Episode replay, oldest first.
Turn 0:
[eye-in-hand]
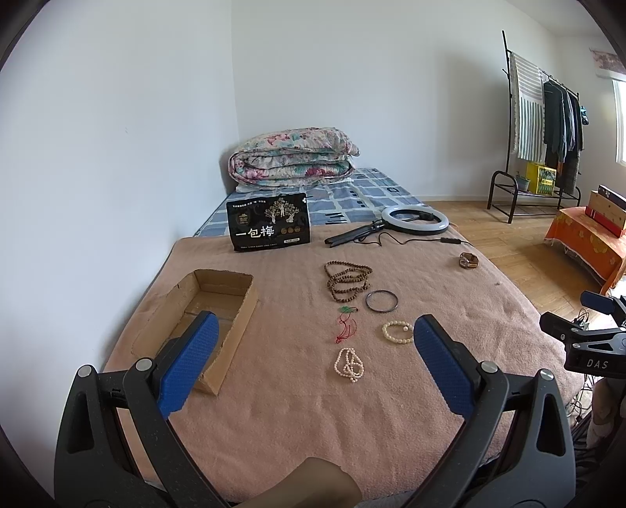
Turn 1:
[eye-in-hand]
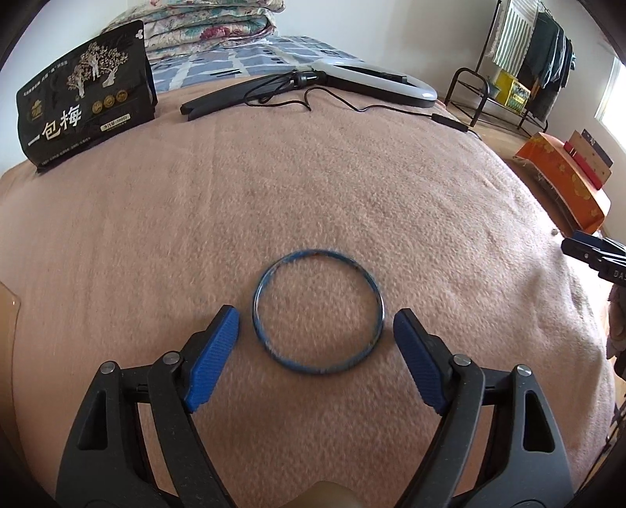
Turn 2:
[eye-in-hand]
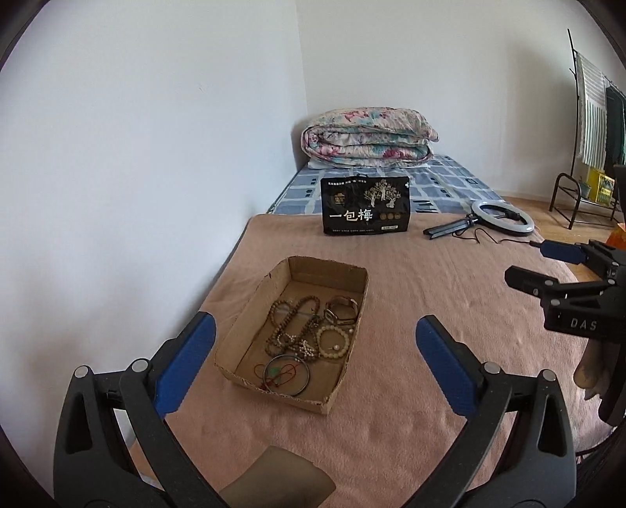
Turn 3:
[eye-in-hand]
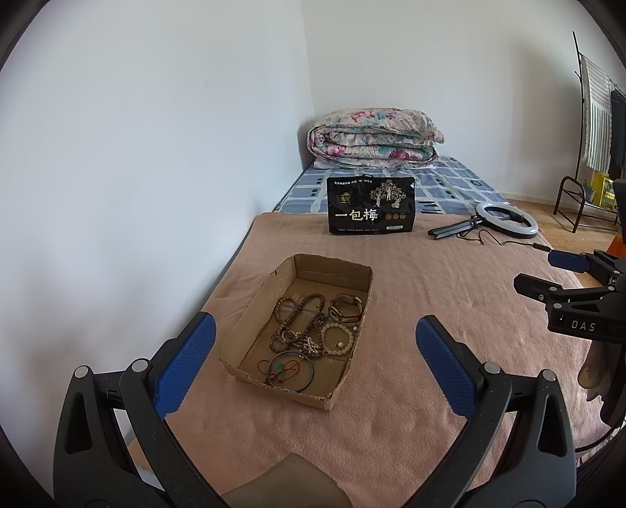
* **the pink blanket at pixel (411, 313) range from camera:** 39.9 cm
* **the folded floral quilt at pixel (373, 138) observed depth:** 114.9 cm
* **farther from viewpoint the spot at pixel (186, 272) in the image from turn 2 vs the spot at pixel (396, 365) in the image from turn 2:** the spot at pixel (186, 272) in the image from turn 2
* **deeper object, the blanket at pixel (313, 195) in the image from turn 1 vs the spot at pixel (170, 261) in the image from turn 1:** the blanket at pixel (313, 195) in the image from turn 1
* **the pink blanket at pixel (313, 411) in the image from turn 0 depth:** 29.1 cm
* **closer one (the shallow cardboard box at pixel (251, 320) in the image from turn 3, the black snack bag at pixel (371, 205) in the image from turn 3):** the shallow cardboard box
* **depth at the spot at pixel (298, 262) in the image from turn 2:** 47.0 cm
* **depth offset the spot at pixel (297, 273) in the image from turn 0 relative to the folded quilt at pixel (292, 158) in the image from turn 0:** -69.3 cm
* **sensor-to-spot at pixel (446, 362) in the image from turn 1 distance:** 6.8 cm
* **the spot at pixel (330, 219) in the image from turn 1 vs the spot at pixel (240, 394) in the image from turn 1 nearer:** the spot at pixel (240, 394) in the image from turn 1
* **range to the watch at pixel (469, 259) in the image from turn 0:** 57.8 cm
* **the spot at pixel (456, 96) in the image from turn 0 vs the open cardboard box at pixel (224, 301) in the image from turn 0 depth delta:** 99.2 cm
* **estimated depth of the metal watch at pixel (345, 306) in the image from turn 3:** 42.4 cm
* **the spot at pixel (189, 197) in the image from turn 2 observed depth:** 45.4 cm
